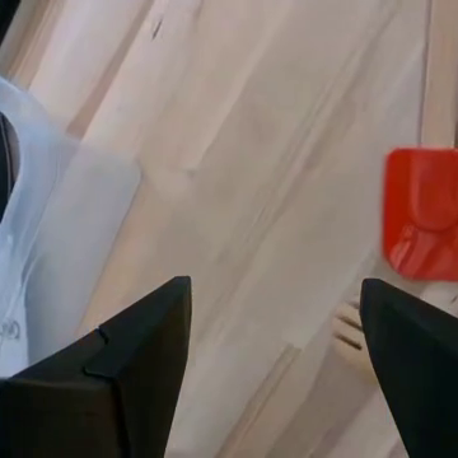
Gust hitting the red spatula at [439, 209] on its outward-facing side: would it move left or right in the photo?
left

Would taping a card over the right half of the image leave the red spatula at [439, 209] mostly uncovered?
no

